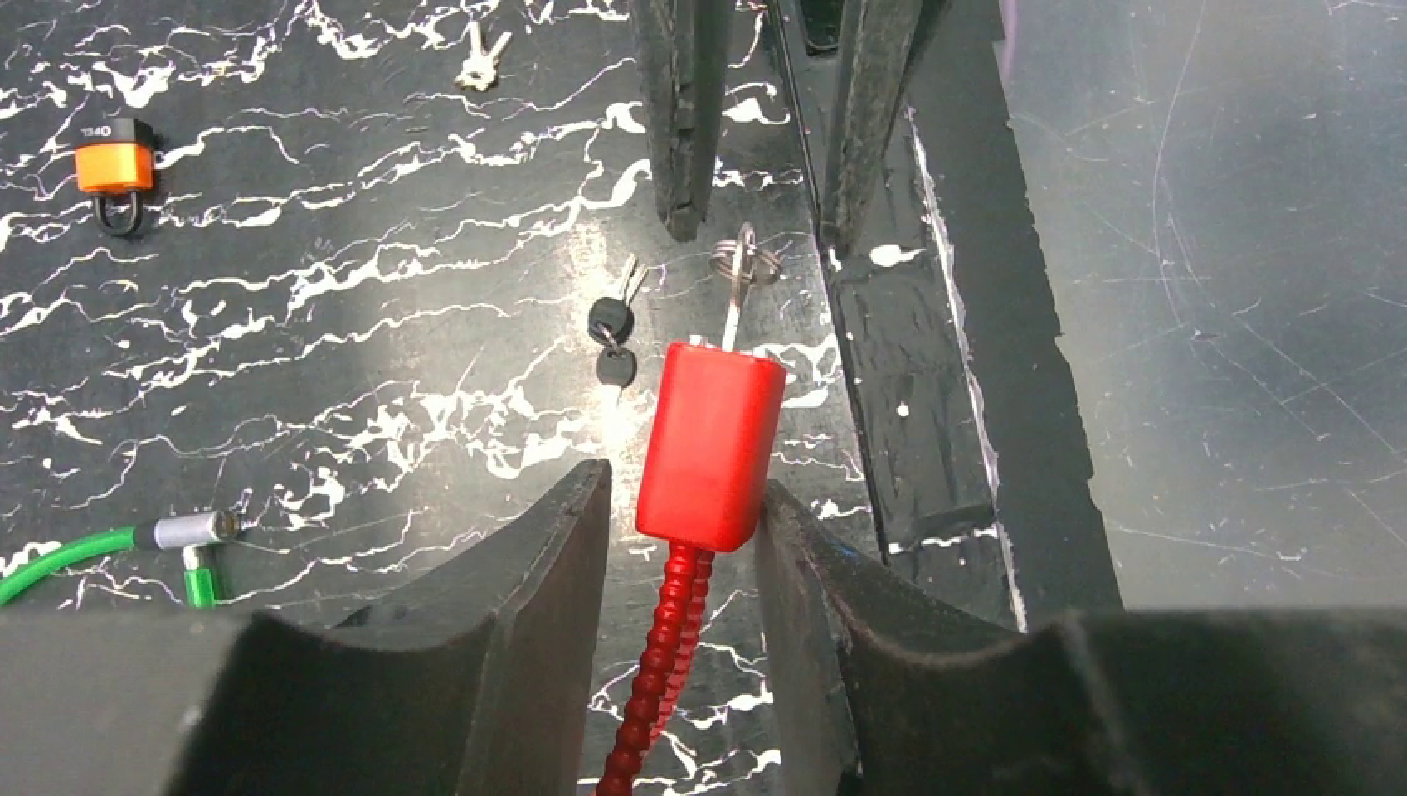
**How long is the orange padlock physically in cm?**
7.3 centimeters

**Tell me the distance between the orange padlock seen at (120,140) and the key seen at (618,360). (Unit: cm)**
34.9 centimeters

